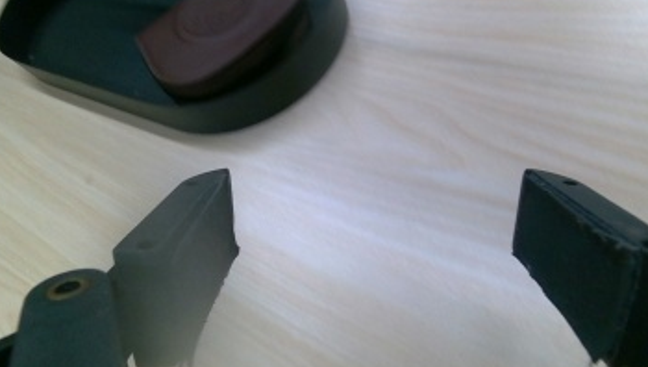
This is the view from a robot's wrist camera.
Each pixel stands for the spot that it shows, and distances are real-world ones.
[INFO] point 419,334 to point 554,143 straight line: 10.5 cm.
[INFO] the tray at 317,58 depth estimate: 22.3 cm.
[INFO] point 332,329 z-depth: 17.5 cm.
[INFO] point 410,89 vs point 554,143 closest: Point 554,143.
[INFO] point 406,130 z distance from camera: 20.6 cm.
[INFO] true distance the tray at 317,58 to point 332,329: 14.1 cm.
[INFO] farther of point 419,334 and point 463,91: Point 463,91.
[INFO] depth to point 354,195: 19.9 cm.
